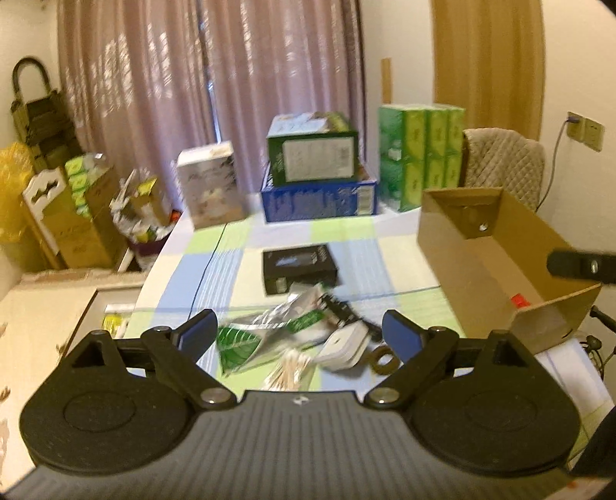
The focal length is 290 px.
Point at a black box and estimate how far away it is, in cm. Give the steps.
Position in the image: (299, 269)
Edge pixels: (262, 273), (335, 264)
Size in pixels = sqrt((335 - 262)**2 + (273 - 264)**2) = 74 px
Actual size ~ 12.7 cm
Distance from the camera = focal length * actual size / size in pixels = 290 * 12.7 / 74 = 49.8 cm
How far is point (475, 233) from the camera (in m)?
0.578
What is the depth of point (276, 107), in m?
1.494
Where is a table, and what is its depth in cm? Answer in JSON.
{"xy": [385, 246], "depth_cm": 59.5}
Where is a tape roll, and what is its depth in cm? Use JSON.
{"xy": [385, 359], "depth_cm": 37.3}
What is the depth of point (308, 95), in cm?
143.0
